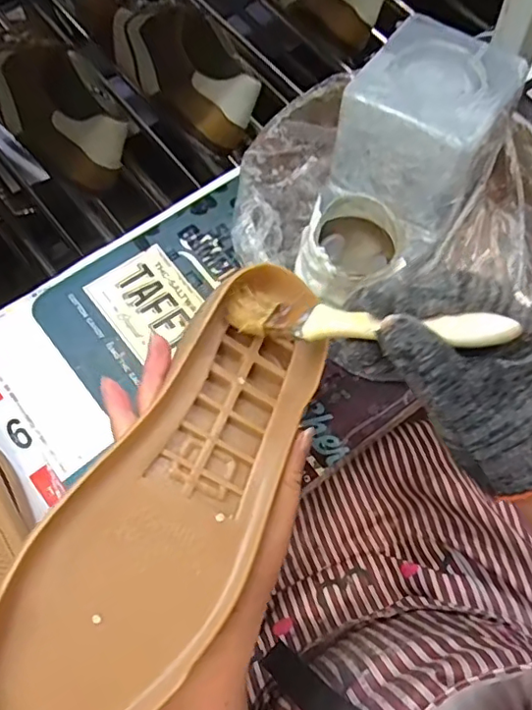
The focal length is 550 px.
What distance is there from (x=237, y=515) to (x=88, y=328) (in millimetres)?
251

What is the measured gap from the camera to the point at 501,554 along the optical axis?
466 mm

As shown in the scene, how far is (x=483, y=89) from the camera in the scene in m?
0.41

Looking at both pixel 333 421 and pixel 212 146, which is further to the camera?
pixel 212 146

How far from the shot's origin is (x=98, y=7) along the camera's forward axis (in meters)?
0.64

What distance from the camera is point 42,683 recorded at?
0.717 feet

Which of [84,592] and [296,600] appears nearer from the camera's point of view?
[84,592]

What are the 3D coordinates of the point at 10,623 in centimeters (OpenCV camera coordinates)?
(-10.3, 11.0, 21.8)

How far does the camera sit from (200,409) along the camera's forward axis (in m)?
0.29

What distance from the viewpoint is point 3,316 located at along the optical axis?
0.47 meters

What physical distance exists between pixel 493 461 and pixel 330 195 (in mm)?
275

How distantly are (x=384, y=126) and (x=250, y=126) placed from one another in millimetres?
255

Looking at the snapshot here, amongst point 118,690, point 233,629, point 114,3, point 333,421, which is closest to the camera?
point 118,690

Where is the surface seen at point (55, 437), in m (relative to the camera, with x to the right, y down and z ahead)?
(-0.157, 0.065, 0.422)

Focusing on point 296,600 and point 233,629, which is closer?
point 233,629

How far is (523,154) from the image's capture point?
49.8 centimetres

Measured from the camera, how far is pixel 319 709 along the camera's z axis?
1.054 ft

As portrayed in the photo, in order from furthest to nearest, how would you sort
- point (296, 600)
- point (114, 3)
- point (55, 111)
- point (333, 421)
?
point (114, 3), point (55, 111), point (296, 600), point (333, 421)

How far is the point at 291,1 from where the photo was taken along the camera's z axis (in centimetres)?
68.2

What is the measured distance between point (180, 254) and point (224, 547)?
29.7cm

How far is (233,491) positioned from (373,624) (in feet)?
0.72

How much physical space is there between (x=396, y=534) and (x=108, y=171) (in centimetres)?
45.9

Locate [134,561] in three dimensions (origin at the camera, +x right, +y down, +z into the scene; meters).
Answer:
(-0.060, 0.096, 0.248)
